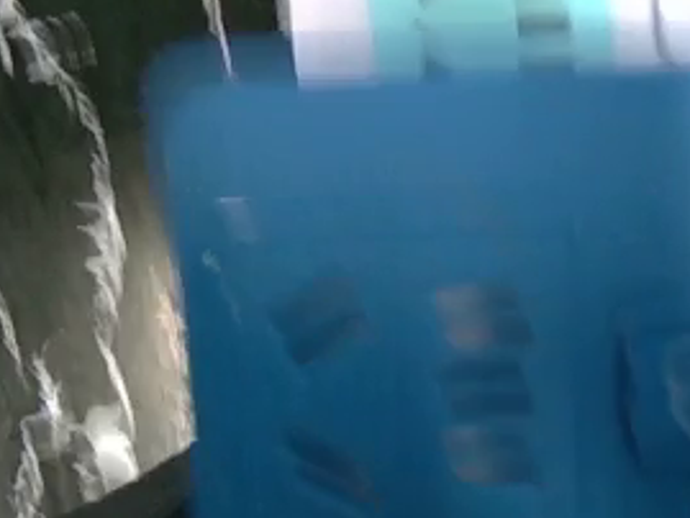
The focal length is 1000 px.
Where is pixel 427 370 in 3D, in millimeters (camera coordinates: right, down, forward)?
(7, 10, 87)

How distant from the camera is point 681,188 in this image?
83 millimetres

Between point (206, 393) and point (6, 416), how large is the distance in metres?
0.112

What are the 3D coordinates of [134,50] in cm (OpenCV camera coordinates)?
(-3.5, -3.5, 18.1)

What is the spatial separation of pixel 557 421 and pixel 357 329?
0.063 feet

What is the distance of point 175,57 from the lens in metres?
0.180

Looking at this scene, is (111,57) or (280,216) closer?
(280,216)

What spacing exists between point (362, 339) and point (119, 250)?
10.5 centimetres

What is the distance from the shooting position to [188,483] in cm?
11.6

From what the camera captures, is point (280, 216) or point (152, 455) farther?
point (152, 455)

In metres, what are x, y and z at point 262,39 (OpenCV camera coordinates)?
(-0.013, -0.037, 0.178)

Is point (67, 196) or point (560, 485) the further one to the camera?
point (67, 196)

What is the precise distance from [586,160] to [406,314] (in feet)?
0.067

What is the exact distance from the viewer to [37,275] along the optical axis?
0.613 feet

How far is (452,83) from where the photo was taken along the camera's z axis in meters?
0.085

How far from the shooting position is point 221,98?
8.8 cm

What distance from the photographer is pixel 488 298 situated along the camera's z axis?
8.6 cm

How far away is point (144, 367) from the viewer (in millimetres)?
186

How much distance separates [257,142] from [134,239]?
0.332 ft

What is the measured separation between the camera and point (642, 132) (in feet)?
0.272

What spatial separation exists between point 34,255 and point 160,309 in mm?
23
